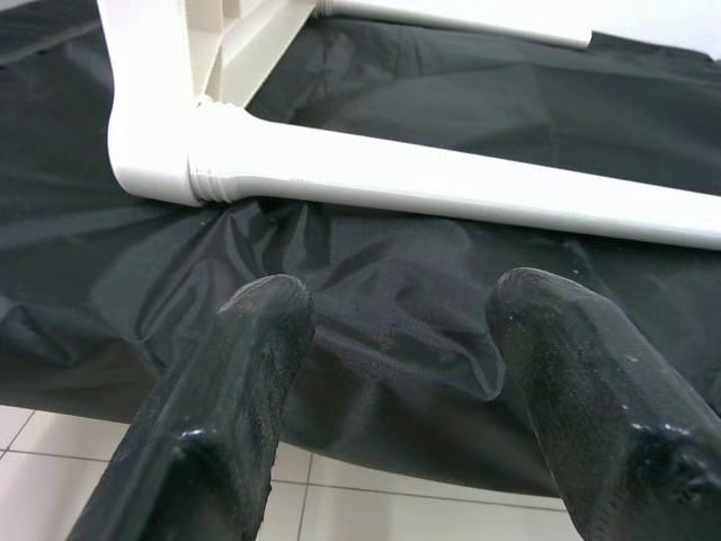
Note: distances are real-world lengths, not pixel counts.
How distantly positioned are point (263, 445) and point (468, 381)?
0.14 meters

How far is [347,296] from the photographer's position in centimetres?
21.5

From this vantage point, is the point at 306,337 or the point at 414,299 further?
the point at 414,299

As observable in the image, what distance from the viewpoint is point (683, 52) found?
703mm

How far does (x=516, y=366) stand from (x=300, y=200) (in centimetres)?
18.8

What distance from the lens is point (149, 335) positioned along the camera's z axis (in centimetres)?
19.4

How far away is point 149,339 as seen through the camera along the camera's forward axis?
0.19 meters

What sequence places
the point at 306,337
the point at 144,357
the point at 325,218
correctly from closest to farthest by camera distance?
the point at 306,337, the point at 144,357, the point at 325,218

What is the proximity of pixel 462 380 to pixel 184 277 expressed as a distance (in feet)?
0.44

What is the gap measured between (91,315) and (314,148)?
0.435ft

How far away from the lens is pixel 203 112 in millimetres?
226

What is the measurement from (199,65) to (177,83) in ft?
0.05

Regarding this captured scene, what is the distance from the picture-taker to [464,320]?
0.21 m

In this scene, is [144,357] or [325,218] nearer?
[144,357]

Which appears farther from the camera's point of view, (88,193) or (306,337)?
(88,193)

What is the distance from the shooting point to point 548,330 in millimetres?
76

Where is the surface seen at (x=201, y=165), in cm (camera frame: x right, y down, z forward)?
(-8.2, -5.3, 22.8)

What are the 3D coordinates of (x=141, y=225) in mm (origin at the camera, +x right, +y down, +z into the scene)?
(-115, -23, 236)

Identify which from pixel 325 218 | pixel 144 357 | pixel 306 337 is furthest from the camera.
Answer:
pixel 325 218

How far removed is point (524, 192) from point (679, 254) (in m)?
0.10

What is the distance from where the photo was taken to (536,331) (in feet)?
0.26

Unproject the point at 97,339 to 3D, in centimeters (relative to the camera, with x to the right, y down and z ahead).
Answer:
(-11.5, 3.0, 19.6)

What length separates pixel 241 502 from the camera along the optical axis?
0.06m
